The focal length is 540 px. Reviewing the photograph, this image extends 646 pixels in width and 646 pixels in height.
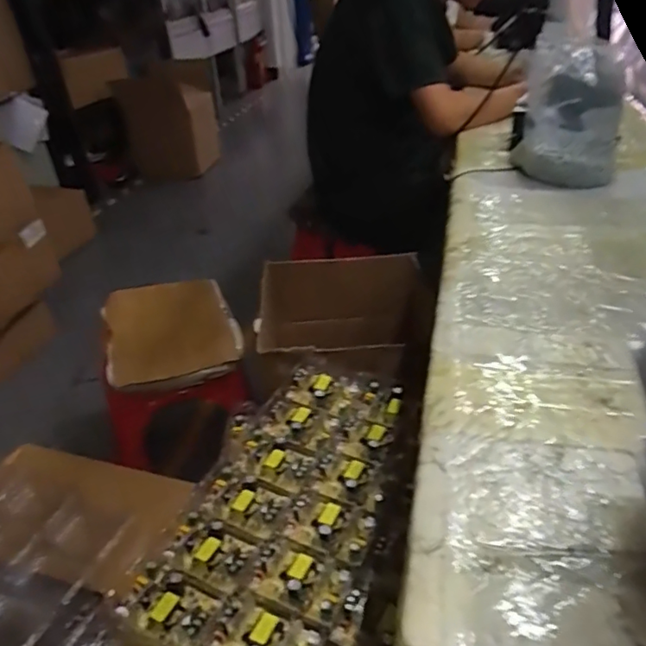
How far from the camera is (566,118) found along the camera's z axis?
904 mm

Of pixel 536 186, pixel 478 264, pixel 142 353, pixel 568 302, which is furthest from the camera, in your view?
pixel 142 353

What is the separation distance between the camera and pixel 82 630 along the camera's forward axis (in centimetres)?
56.8

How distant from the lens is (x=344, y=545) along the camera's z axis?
61.8 centimetres

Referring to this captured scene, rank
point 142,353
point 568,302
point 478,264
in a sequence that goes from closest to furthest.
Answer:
1. point 568,302
2. point 478,264
3. point 142,353

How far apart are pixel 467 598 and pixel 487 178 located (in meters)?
0.735

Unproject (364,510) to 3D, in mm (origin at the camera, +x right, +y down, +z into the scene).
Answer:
(50, 228, 659)

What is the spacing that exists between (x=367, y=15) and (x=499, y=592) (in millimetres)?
1105

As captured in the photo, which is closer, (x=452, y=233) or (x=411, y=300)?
(x=452, y=233)

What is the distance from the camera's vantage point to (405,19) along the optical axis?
1132 millimetres

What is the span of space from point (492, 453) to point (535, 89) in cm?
65.6

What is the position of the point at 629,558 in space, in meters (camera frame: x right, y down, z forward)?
(0.203, 0.156, 0.358)

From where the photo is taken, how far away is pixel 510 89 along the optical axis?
1119 millimetres

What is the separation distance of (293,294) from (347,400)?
53.3 cm

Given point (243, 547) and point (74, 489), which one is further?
point (74, 489)

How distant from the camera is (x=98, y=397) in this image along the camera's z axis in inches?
64.19

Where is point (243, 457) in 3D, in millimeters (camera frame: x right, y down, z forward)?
(-109, 183, 741)

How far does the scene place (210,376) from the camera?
3.549 ft

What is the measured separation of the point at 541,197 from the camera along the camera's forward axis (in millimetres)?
856

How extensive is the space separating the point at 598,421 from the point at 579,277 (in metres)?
0.256

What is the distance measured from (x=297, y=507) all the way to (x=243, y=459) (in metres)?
0.112

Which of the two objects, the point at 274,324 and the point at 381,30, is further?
the point at 274,324

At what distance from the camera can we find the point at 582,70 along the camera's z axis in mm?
776
